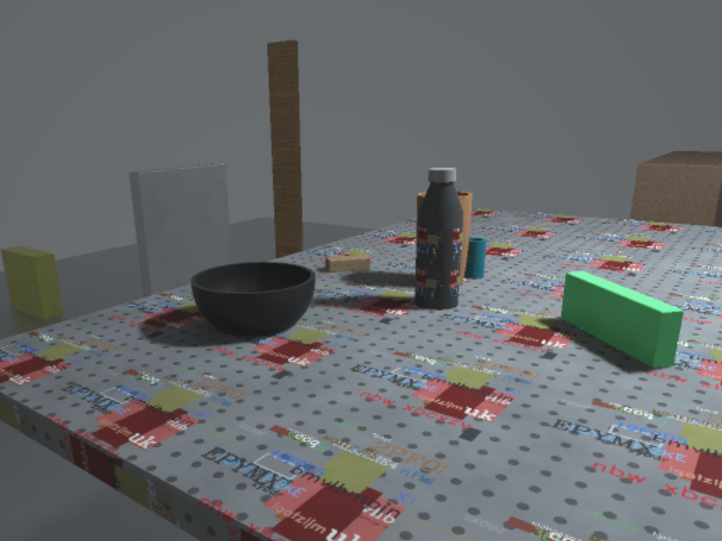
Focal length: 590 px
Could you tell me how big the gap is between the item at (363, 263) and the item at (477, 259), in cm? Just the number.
13
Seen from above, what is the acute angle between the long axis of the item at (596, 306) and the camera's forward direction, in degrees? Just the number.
15
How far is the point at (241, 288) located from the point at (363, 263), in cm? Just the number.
23
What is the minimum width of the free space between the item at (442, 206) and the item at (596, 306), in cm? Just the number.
11
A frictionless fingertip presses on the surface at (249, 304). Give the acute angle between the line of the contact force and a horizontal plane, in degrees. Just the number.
6
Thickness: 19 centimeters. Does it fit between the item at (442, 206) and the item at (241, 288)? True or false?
False
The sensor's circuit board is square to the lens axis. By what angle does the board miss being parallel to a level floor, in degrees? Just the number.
76
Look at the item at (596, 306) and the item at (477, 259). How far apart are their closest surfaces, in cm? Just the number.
17
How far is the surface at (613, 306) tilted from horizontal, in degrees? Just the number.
90
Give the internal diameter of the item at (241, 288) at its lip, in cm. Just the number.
12
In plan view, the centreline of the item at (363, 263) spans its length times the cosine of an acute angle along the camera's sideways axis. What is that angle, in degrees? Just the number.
16
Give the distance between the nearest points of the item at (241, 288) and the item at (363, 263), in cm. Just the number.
16
